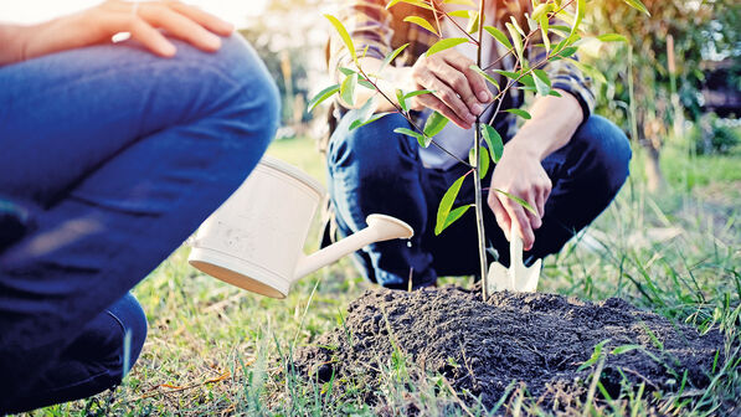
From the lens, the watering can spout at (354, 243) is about 1.5 m away.
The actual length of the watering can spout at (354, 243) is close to 0.2 m.
